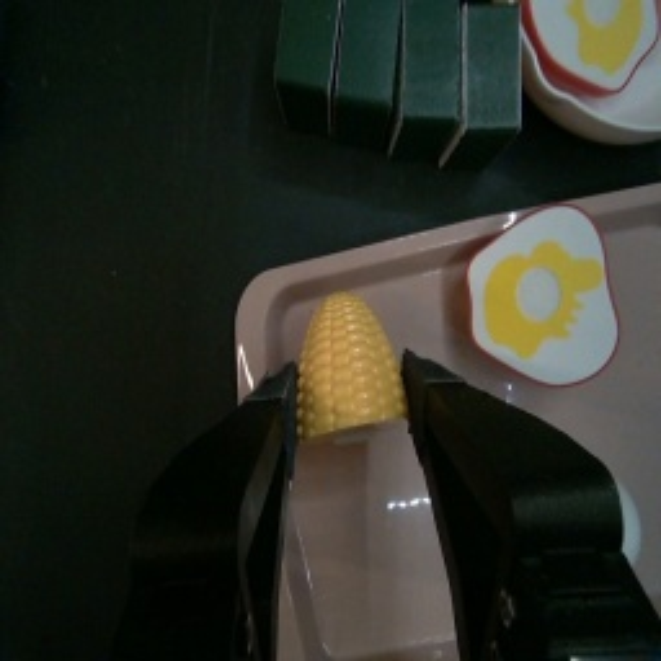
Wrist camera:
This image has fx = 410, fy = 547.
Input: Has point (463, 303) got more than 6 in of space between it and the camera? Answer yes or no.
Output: yes
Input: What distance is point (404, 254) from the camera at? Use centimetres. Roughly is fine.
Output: about 19 cm
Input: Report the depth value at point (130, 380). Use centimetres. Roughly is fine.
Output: about 20 cm
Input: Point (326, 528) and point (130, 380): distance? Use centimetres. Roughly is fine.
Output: about 11 cm
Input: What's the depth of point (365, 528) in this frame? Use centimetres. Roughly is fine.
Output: about 19 cm
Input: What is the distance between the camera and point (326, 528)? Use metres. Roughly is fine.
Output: about 0.19 m
